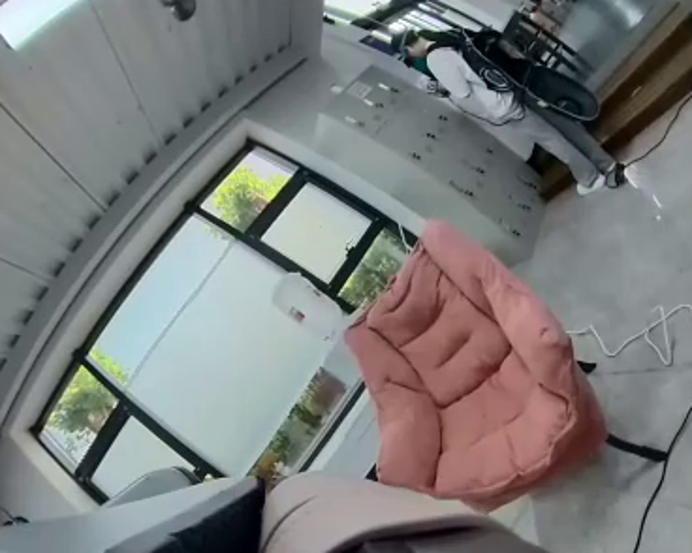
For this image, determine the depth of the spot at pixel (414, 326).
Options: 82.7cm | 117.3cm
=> 117.3cm
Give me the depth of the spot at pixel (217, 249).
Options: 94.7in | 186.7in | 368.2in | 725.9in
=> 94.7in
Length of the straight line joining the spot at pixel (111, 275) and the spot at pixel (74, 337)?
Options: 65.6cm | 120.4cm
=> 65.6cm
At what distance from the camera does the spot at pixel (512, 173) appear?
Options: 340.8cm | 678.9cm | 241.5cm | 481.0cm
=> 241.5cm
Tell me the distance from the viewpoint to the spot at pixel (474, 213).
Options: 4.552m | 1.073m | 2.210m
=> 2.210m
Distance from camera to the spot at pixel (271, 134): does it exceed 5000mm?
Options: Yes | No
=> No
